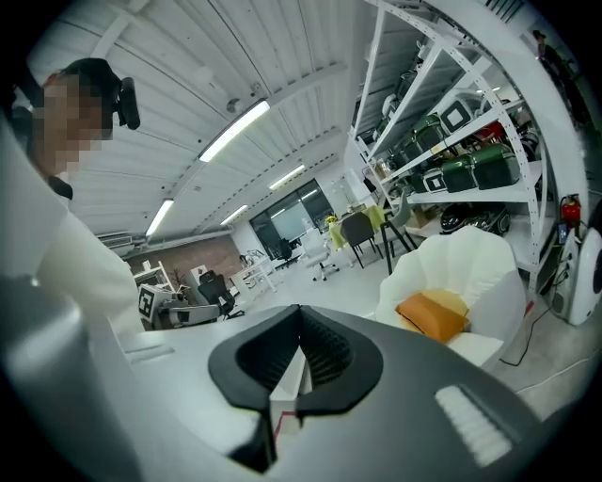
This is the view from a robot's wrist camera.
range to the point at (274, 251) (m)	4.49
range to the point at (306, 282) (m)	2.75
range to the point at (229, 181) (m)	3.18
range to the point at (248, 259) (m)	4.16
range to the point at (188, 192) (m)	2.58
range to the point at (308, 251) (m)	2.68
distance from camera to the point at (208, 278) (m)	2.22
